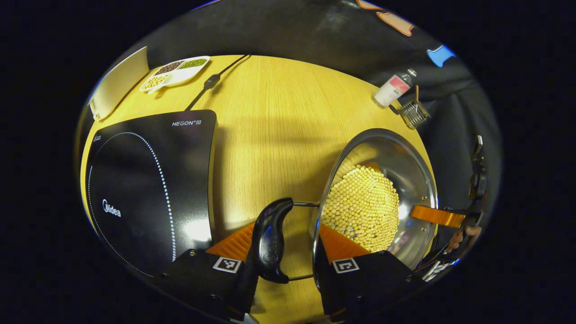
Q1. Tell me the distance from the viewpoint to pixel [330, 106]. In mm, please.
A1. Close to 252 millimetres.

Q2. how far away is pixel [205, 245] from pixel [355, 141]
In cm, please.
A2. Around 17.2 centimetres, point to point.

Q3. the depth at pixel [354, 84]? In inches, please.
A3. Maybe 13.1 inches.

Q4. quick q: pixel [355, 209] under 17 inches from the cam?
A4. Yep.

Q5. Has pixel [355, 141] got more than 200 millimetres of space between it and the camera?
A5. Nope.

